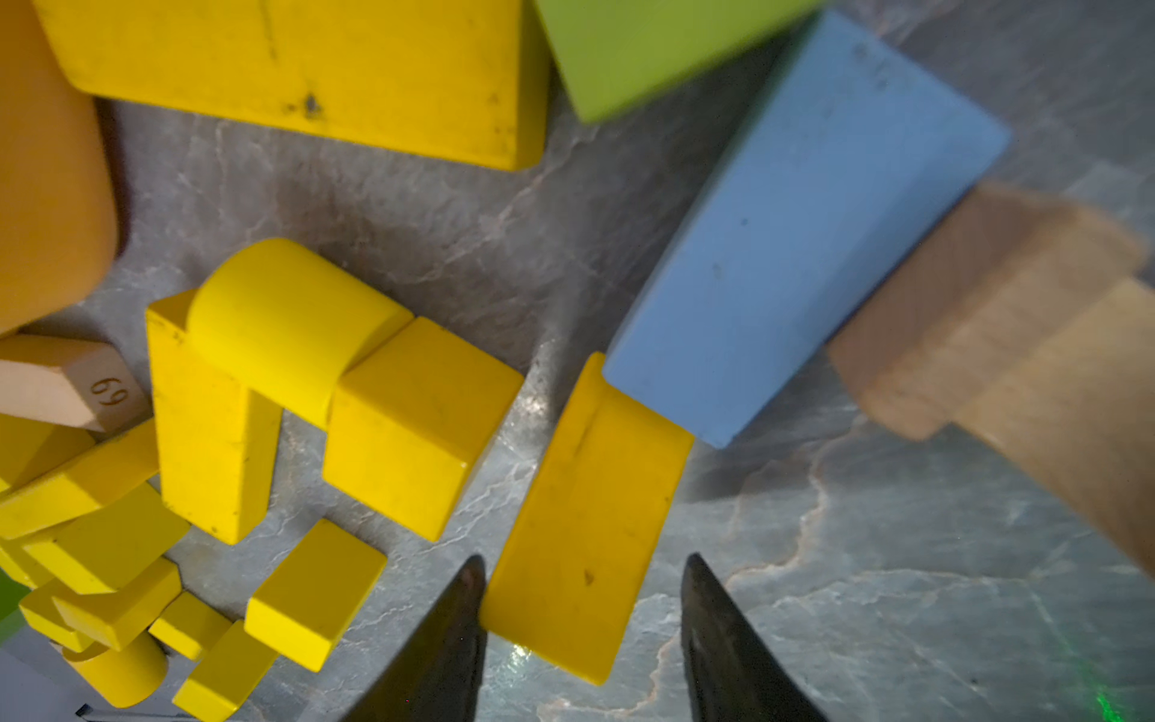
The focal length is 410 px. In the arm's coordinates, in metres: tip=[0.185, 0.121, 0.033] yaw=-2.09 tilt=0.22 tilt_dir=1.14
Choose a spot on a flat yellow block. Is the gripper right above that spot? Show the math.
Flat yellow block: at (588, 519)
Where the gripper would land: (601, 499)
Error right in the picture ~ 0.002 m
Error up in the picture ~ 0.027 m (measured in the arm's xy plane; from this camera angle, the point appears below the landing spot)
Picture right, in the arm's axes = (cos(yaw), sin(yaw)) = (cos(-2.09), sin(-2.09)) = (-0.496, -0.868)
Picture up, in the arm's axes = (-sin(yaw), cos(yaw)) = (0.868, -0.496)
Move = error right * picture right + error up * picture up = 0.002 * (-0.496, -0.868) + 0.027 * (0.868, -0.496) = (0.022, -0.015) m
New position = tip + move = (0.185, 0.121) + (0.022, -0.015) = (0.207, 0.106) m
Length of the move = sqrt(0.022**2 + (-0.015)**2) = 0.027 m
Lined up (within 0.02 m)? 0.027 >= 0.02, so no
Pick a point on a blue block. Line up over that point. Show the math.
Blue block: at (805, 225)
Where the gripper would land: (601, 499)
Error right in the picture ~ 0.032 m
Error up in the picture ~ 0.077 m
Picture right, in the arm's axes = (cos(yaw), sin(yaw)) = (cos(-2.09), sin(-2.09)) = (-0.496, -0.868)
Picture up, in the arm's axes = (-sin(yaw), cos(yaw)) = (0.868, -0.496)
Move = error right * picture right + error up * picture up = 0.032 * (-0.496, -0.868) + 0.077 * (0.868, -0.496) = (0.051, -0.066) m
New position = tip + move = (0.185, 0.121) + (0.051, -0.066) = (0.236, 0.055) m
Length of the move = sqrt(0.051**2 + (-0.066)**2) = 0.083 m
Lined up already (within 0.02 m)? 0.083 >= 0.02, so no
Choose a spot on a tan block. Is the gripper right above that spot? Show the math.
Tan block: at (1000, 325)
Where the gripper would land: (601, 499)
Error right in the picture ~ 0.051 m
Error up in the picture ~ 0.070 m
Picture right, in the arm's axes = (cos(yaw), sin(yaw)) = (cos(-2.09), sin(-2.09)) = (-0.496, -0.868)
Picture up, in the arm's axes = (-sin(yaw), cos(yaw)) = (0.868, -0.496)
Move = error right * picture right + error up * picture up = 0.051 * (-0.496, -0.868) + 0.070 * (0.868, -0.496) = (0.035, -0.079) m
New position = tip + move = (0.185, 0.121) + (0.035, -0.079) = (0.220, 0.042) m
Length of the move = sqrt(0.035**2 + (-0.079)**2) = 0.086 m
Lined up (within 0.02 m)? 0.086 >= 0.02, so no
